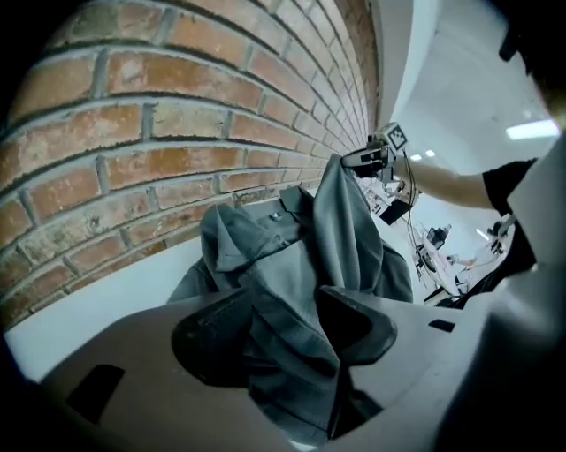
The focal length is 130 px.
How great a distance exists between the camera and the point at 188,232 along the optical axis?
0.262m

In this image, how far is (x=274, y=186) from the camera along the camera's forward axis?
0.443m

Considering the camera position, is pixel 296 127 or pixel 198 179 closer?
pixel 198 179

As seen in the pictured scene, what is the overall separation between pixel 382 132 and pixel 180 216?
1.625 feet

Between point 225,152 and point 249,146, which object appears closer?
point 225,152

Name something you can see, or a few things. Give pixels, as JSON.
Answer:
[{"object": "garment", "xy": [301, 257]}]

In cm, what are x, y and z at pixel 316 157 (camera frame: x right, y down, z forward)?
(13.1, -29.7, 54.5)

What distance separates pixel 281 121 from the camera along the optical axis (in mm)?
263

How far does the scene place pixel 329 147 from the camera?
0.587 m

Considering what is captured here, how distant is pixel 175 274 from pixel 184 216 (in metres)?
0.137

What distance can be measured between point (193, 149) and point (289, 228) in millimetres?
229

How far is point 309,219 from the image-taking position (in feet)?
1.073

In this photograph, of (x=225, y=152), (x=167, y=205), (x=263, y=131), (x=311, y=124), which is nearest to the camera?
(x=167, y=205)

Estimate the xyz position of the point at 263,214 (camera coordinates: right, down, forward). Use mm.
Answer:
(-48, -22, 278)

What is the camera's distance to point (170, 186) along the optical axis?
6.70 inches

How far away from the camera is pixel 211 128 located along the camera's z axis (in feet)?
0.540

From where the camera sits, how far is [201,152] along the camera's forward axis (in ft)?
0.587

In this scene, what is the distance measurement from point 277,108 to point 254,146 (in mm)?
98
